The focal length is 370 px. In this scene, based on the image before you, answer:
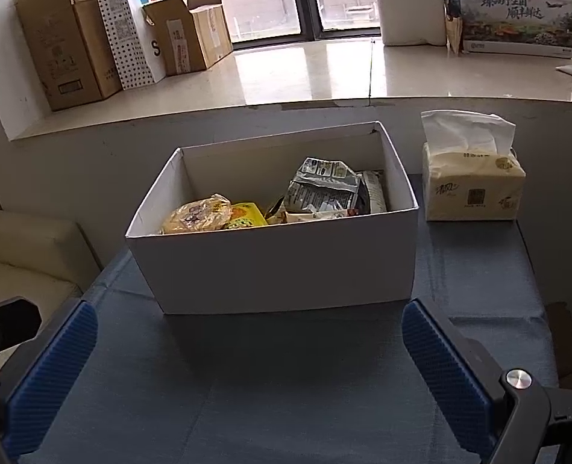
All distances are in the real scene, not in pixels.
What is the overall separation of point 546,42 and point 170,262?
2.882 feet

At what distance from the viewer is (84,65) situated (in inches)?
30.80

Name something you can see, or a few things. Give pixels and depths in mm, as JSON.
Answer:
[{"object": "tissue box", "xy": [472, 179], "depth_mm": 418}, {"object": "golden bag", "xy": [198, 213], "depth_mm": 411}, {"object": "white cardboard box", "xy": [283, 267], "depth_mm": 358}, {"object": "silver-grey packet", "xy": [322, 185], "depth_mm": 413}]

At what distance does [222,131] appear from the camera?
0.617 meters

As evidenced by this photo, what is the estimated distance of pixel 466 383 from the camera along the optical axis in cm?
7.8

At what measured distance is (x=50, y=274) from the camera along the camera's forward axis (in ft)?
3.021

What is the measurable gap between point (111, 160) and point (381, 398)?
69.1 centimetres

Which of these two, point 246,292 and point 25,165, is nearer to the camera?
point 246,292

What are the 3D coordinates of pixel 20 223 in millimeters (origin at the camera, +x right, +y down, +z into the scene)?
(-786, -7, 902)

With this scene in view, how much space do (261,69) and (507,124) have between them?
0.554 m

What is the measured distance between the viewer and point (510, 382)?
7.2 centimetres

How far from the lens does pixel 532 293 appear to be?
34.7 centimetres

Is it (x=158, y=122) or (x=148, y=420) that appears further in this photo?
(x=158, y=122)

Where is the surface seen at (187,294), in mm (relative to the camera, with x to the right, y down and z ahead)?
(-106, 70, 391)

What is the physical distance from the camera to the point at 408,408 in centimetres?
28.9

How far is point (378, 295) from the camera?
381 millimetres

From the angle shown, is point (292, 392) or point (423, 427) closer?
point (423, 427)

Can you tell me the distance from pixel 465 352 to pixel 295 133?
0.431 meters
